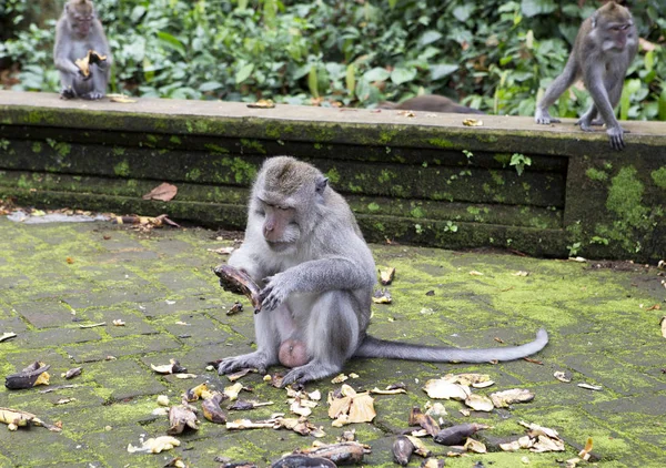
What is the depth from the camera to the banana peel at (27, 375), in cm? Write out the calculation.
Opposite edges: (4, 379), (48, 370)
Real size across the line of sight ~ 19.1 cm
Size in the image = sqrt((48 - 4)**2 + (379 - 370)**2) = 45 px
Focal length ~ 990 px
Distance from the camera = focal length * real size / size in the image = 990 * 19.1 / 45 = 420.2 cm
